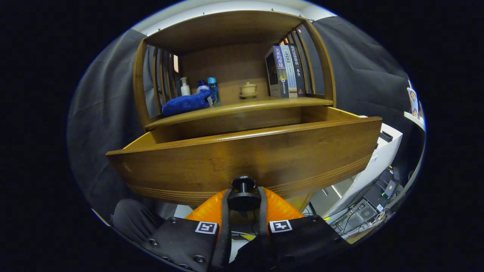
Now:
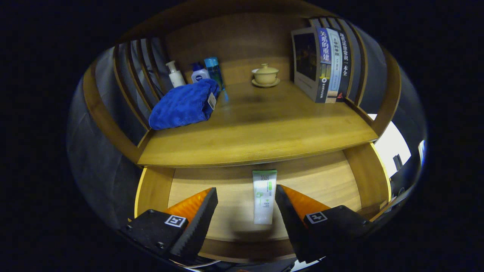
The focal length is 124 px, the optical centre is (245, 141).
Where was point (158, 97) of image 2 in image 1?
[172, 97]
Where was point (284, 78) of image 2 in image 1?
[264, 93]
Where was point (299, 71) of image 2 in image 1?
[271, 84]
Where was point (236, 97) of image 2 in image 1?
[227, 102]
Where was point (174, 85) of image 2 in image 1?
[183, 94]
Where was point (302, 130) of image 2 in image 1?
[266, 101]
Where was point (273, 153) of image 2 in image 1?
[244, 106]
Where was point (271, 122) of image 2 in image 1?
[247, 102]
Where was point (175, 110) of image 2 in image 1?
[185, 99]
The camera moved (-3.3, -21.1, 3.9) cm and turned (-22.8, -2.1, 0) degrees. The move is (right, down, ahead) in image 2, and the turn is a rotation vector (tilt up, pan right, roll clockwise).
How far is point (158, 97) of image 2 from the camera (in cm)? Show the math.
Same point in image 1: (172, 97)
Lens distortion: too large to triangulate
Estimated depth ≈ 28.6 cm
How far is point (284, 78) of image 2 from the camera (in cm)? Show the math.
Same point in image 1: (264, 93)
Lens distortion: too large to triangulate
Estimated depth ≈ 39.6 cm
